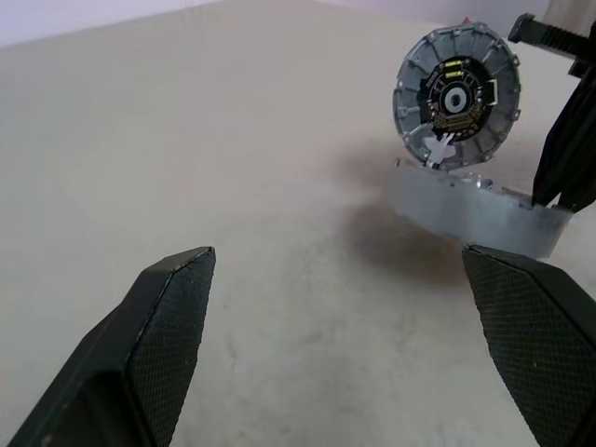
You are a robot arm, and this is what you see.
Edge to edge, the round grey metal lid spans 6.1 centimetres.
